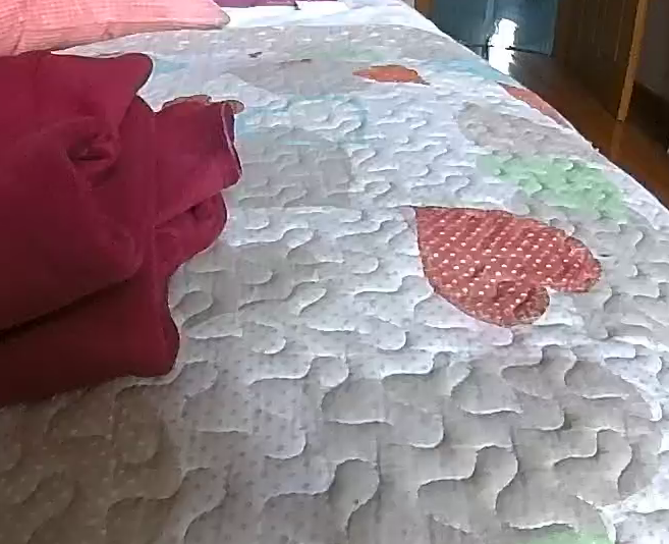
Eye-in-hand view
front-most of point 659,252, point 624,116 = point 659,252
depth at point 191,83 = 0.49 m
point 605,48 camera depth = 2.40 m
